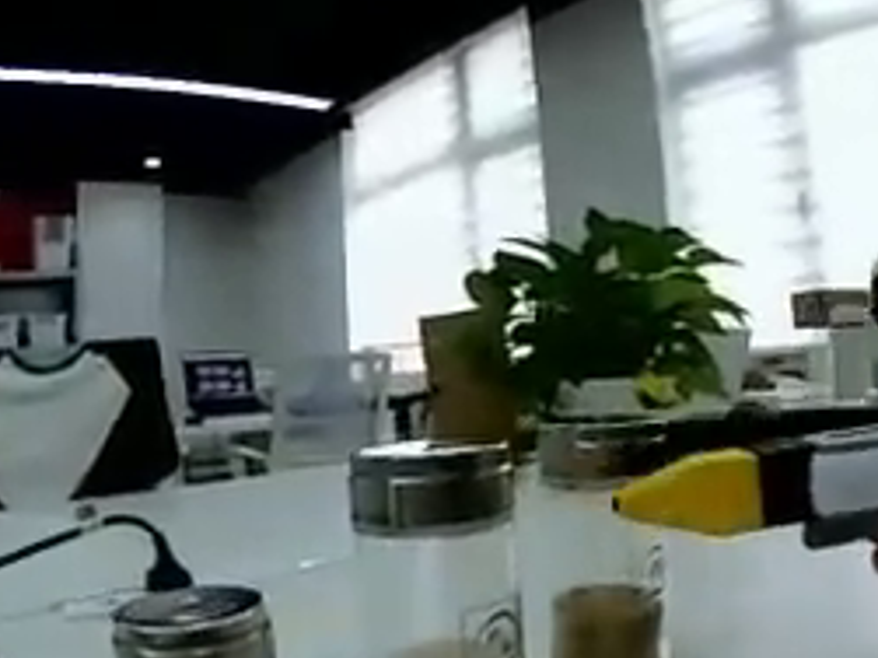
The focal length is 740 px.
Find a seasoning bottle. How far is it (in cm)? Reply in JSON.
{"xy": [432, 505], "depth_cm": 22.2}
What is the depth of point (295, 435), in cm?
250.0
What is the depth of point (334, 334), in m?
4.661
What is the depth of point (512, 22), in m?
3.311
